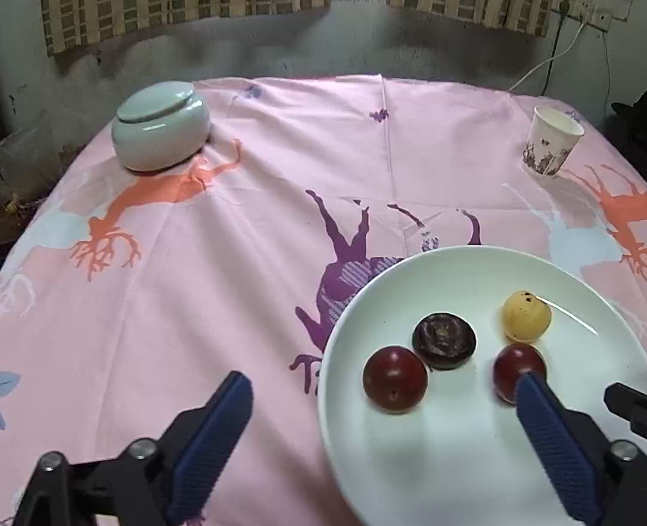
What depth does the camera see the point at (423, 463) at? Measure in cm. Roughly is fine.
Approx. 19 centimetres

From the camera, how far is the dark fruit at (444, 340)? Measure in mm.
Approx. 230 millimetres

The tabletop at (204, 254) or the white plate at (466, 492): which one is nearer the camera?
The white plate

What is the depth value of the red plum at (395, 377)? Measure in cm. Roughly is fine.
Approx. 20 centimetres

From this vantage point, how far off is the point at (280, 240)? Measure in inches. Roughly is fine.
Approx. 13 inches

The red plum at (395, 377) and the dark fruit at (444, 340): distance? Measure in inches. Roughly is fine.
Approx. 2 inches

